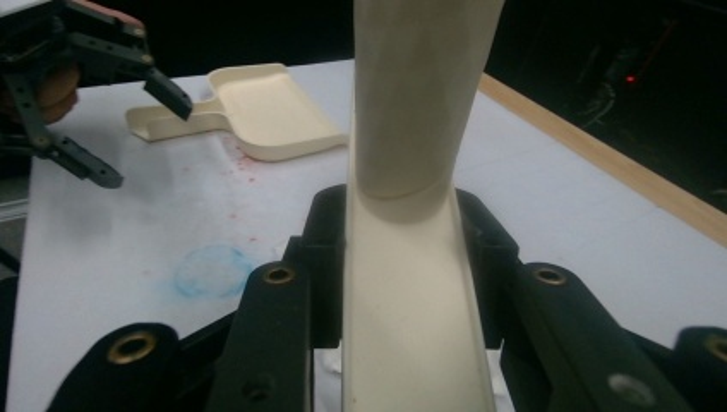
[request] What's the distance from my viewpoint to the surface at [540, 158]? Measure in centimetres. Just the number.
[reply] 39.7
[request] From the camera, how far is the surface at [321, 177]? Measure in centimetres. Just the number.
[reply] 33.0
[request] dist the surface at [527, 148] to the surface at [539, 117]? Measure in centimetres. Just the number.
[reply] 12.1
[request] depth from camera for the surface at [146, 261]
Measure in centimetres. Just the number.
[reply] 24.5
[request] Checking: how far is the surface at [660, 126] from my camera right now? Measure in centimetres. Just the number.
[reply] 152.8
[request] Estimate depth: the surface at [527, 148]. Measure in centimetres. Just the number.
[reply] 40.7
